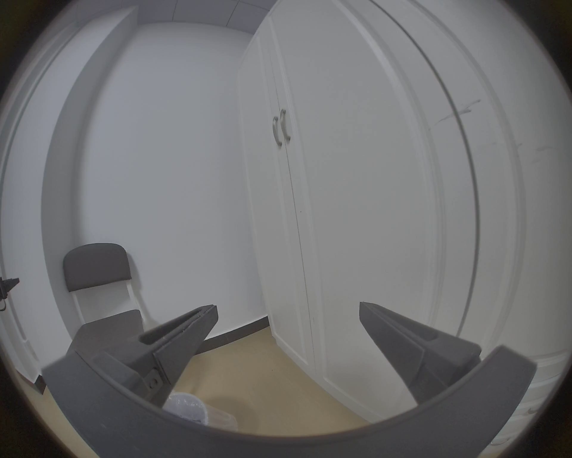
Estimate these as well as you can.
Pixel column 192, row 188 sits 0.79 meters from the camera.
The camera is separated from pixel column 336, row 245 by 0.34 meters.
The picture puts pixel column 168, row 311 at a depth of 0.70 meters.
